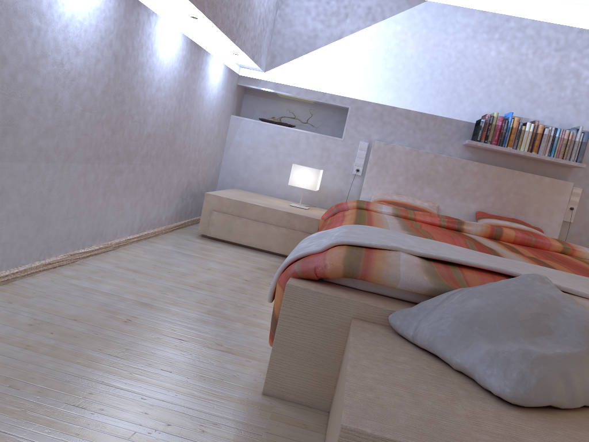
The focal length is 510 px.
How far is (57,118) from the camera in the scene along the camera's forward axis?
2114 mm

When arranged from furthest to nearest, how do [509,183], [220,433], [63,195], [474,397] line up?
[509,183] → [63,195] → [220,433] → [474,397]

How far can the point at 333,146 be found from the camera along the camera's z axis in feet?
14.6

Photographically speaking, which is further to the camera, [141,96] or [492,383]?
[141,96]

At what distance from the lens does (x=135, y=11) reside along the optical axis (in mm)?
2524

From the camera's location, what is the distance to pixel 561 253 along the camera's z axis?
10.6ft

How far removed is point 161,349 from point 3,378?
1.64 feet

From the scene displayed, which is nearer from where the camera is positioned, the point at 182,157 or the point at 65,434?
the point at 65,434

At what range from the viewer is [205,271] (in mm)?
2829

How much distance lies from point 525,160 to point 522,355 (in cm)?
348

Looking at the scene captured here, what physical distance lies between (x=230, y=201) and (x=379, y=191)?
4.48 feet

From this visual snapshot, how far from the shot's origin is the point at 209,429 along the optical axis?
4.34 feet

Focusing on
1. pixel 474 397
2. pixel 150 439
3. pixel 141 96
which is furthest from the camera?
pixel 141 96

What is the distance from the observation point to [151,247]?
3092 millimetres

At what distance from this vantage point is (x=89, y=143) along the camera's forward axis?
7.85 ft

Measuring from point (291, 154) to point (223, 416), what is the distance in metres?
3.33

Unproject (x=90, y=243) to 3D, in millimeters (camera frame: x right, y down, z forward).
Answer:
(-1048, 117, 2622)

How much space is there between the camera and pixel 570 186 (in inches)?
163

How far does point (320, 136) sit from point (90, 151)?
7.91 ft

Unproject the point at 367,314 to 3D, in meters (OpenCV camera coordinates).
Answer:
(0.21, 0.27, 1.50)

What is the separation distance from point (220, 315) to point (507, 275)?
1.16 m

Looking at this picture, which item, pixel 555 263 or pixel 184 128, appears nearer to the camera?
pixel 555 263

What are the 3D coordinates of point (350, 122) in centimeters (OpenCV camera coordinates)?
(49, -86, 442)
